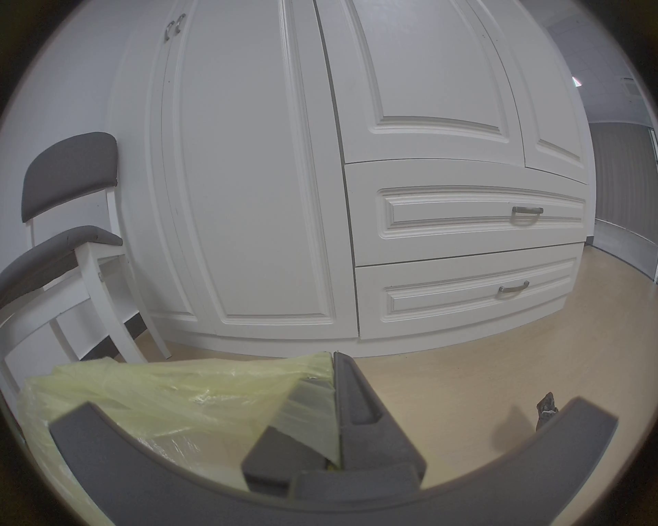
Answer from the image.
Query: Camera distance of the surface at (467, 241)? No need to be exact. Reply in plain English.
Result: Seen from the camera, the surface at (467, 241) lies at a depth of 288 mm.
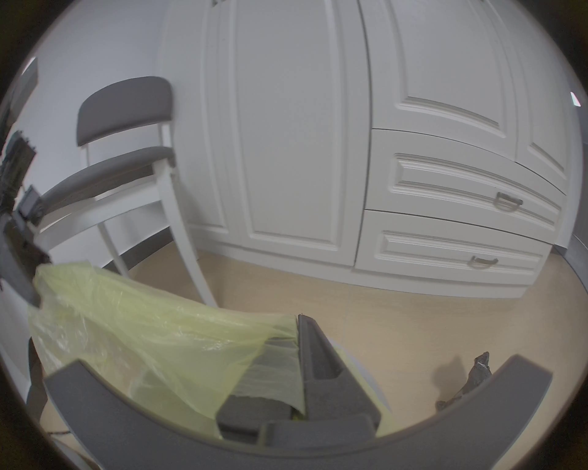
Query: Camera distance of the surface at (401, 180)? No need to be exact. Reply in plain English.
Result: Seen from the camera, the surface at (401, 180) lies at a depth of 297 mm.
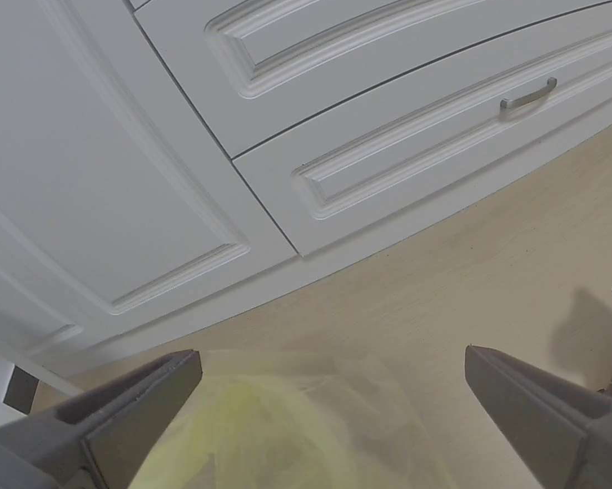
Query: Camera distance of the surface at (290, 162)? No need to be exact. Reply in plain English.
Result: Seen from the camera, the surface at (290, 162) lies at a depth of 326 mm.
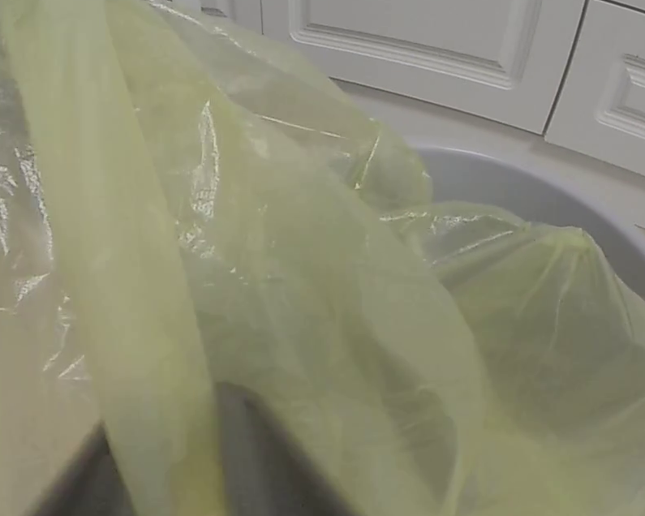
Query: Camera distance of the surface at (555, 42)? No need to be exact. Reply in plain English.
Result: Seen from the camera, the surface at (555, 42) lies at a depth of 424 mm.
